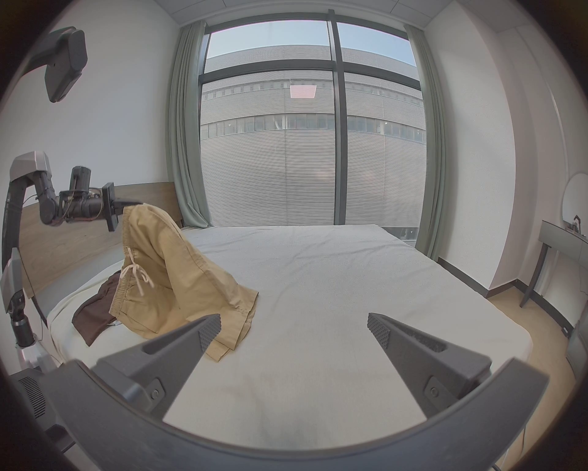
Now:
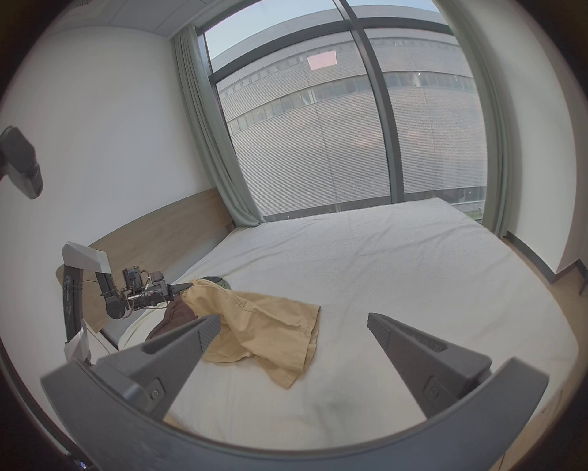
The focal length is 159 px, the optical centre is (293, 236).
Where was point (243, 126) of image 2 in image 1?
[213, 134]
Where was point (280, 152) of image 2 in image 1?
[242, 165]
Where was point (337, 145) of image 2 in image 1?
[294, 169]
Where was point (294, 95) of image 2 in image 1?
[269, 117]
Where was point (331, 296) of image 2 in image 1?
[268, 285]
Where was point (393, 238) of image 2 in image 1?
[329, 249]
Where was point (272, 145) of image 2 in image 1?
[236, 156]
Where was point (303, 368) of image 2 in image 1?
[236, 342]
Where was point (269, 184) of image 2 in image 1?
[225, 191]
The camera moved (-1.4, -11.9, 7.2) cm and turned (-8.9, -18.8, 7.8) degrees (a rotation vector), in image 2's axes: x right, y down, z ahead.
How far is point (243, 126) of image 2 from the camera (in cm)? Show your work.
In image 1: (213, 134)
Lens distortion: too large to triangulate
Depth ≈ 127.8 cm
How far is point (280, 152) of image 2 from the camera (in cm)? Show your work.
In image 1: (242, 165)
Lens distortion: small
With the camera's turn undone = (242, 165) rotated by (8.9, 18.8, -7.8) degrees = (283, 143)
Parallax in y = 143 - 152 = -9 px, too small to triangulate
Depth ≈ 132.6 cm
